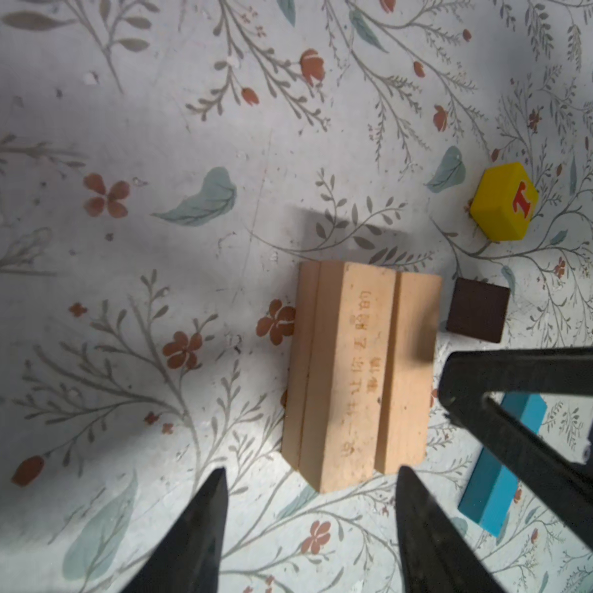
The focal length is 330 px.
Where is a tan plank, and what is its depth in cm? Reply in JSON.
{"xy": [355, 287], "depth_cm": 11.3}
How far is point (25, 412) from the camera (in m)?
0.092
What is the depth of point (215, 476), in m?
0.088
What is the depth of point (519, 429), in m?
0.105
